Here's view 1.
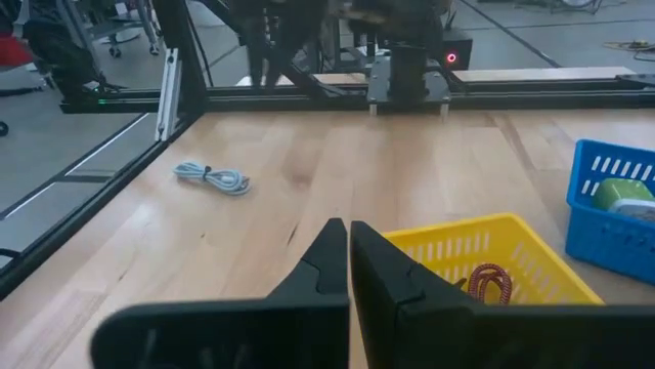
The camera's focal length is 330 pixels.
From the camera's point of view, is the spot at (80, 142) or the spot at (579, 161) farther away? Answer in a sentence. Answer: The spot at (80, 142) is the farther one.
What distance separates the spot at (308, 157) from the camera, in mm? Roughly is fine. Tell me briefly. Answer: Around 428 mm.
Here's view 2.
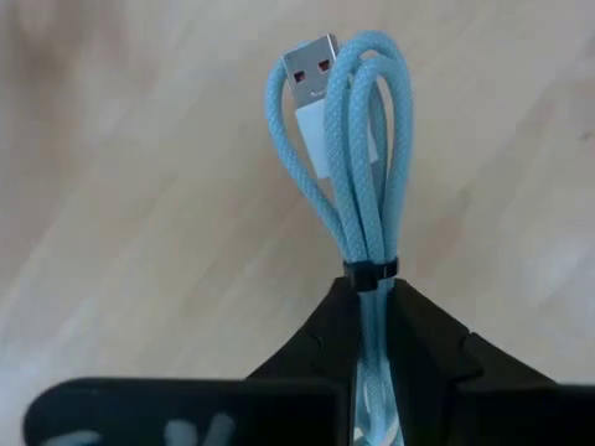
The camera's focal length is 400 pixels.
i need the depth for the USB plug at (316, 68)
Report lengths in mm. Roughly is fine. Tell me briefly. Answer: 92 mm from the camera.
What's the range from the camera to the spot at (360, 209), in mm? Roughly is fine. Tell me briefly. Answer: 92 mm, roughly.
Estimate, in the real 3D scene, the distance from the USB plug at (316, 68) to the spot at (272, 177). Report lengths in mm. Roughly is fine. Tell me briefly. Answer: Close to 42 mm.
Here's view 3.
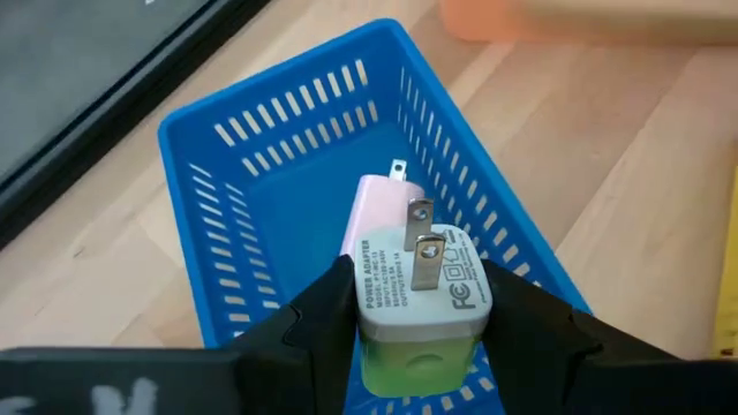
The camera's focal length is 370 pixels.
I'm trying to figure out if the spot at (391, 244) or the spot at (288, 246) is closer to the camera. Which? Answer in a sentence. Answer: The spot at (391, 244) is nearer.
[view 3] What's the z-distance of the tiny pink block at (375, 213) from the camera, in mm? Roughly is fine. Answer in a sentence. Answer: That's 145 mm.
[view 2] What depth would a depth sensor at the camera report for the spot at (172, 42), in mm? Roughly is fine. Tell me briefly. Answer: Maybe 119 mm.
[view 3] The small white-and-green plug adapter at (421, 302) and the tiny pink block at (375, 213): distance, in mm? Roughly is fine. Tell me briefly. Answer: Approximately 63 mm.
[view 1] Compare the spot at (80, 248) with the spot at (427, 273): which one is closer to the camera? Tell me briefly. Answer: The spot at (427, 273).
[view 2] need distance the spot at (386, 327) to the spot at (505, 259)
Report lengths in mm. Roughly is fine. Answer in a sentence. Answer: The distance is about 66 mm.
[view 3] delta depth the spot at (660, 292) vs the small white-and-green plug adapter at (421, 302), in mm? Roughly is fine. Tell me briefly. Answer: Roughly 75 mm.
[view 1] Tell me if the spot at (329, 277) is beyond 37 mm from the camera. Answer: yep
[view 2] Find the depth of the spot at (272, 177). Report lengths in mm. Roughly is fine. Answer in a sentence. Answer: The camera is 126 mm from the spot at (272, 177).
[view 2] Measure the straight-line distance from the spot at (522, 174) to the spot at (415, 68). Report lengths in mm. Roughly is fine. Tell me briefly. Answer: Best guess: 49 mm.
